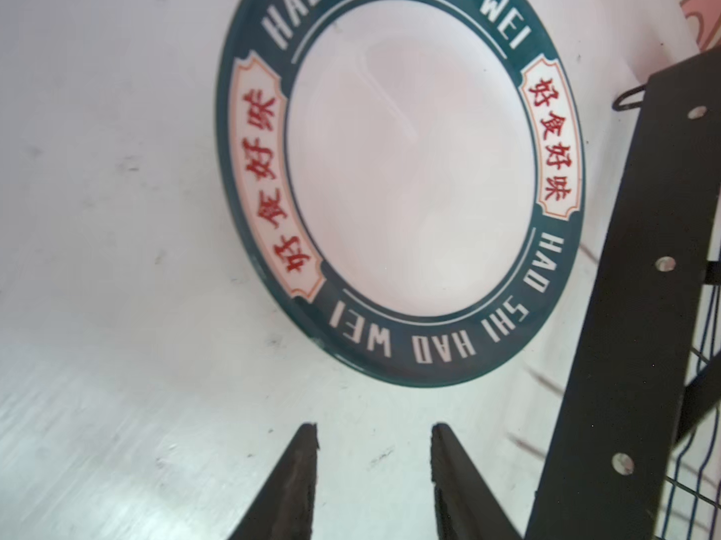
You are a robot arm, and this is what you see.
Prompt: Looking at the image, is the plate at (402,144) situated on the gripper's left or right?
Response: right

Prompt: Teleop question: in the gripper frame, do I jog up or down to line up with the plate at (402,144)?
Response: up

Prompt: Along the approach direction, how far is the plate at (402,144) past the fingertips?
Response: 0.116 meters

